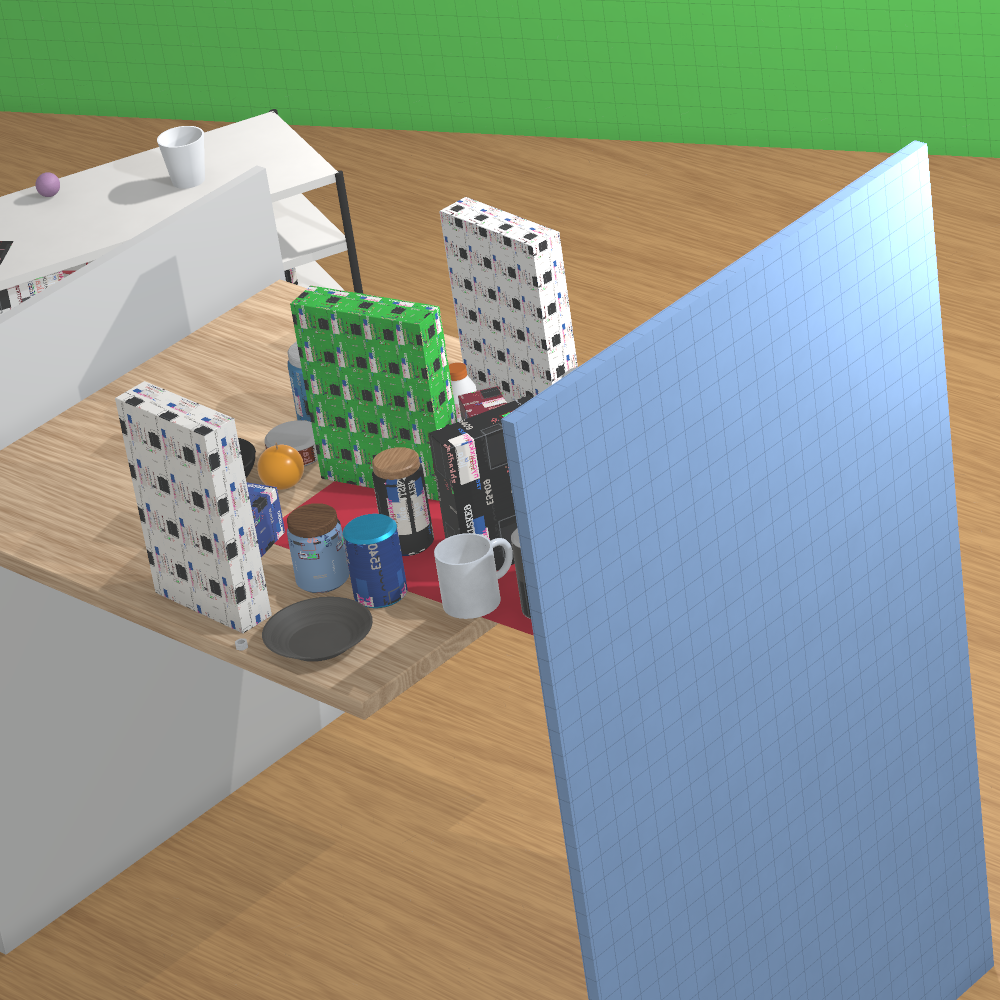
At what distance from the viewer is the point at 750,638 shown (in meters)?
5.107

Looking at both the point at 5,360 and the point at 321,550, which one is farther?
the point at 5,360

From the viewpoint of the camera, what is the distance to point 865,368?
202.21 inches

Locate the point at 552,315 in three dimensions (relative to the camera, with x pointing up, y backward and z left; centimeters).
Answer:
(26.3, -561.0, -7.5)

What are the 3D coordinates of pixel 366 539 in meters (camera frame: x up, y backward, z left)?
(-0.053, -5.276, 0.179)

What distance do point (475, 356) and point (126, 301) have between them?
56.6cm

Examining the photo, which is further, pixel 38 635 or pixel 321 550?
pixel 38 635

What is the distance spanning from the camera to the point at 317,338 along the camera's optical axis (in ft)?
18.059

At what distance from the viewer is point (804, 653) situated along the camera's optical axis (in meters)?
5.210

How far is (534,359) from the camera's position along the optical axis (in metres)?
5.659

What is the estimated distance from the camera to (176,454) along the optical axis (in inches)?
205.97

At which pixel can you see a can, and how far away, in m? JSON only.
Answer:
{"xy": [375, 560], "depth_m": 5.288}

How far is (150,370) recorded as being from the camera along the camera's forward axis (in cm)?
598.8

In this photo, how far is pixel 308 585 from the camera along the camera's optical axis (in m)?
5.376

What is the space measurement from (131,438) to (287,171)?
5.233ft

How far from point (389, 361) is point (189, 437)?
38.8 centimetres

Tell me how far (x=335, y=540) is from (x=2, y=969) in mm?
1152

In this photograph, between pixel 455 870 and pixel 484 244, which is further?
pixel 455 870
